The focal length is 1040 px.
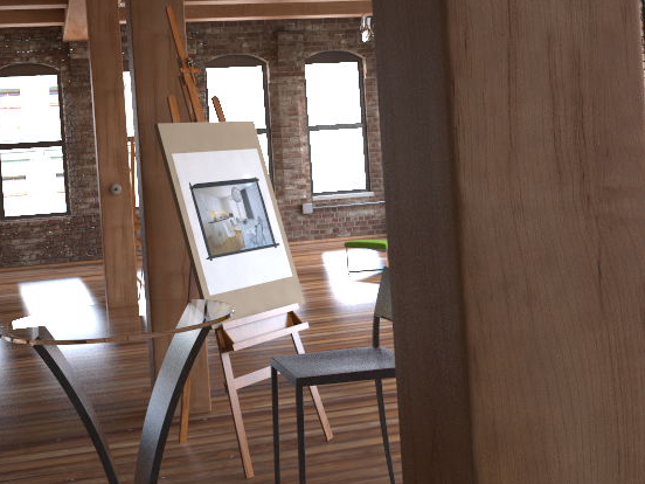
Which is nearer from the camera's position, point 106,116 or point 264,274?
point 264,274

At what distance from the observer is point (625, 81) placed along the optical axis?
4.55 feet

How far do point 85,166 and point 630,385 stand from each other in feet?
44.8

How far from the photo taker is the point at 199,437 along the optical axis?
5.28 meters

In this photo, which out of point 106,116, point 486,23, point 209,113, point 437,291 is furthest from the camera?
point 209,113

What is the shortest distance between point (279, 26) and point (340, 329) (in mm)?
7974

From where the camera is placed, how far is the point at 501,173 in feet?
4.43

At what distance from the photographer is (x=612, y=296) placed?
1.40 m

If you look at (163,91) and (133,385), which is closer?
(163,91)

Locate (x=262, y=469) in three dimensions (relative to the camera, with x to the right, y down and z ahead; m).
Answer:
(-0.27, 1.00, 4.69)

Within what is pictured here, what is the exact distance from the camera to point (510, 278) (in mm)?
1362

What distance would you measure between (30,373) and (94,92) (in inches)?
136

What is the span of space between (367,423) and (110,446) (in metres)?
1.28

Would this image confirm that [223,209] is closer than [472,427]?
No

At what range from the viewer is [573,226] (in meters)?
1.38

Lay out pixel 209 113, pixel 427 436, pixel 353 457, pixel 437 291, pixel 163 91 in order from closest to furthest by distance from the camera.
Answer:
pixel 437 291
pixel 427 436
pixel 353 457
pixel 163 91
pixel 209 113

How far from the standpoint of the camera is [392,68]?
1.52 metres

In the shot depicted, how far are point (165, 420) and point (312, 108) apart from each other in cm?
1256

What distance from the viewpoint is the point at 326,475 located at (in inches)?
179

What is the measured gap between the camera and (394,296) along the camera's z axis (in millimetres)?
1605

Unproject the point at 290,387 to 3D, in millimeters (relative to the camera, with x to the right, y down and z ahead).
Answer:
(-190, 858, 6227)

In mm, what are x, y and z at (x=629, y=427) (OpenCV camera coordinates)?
(417, 251, 1423)

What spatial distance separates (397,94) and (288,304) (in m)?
3.59
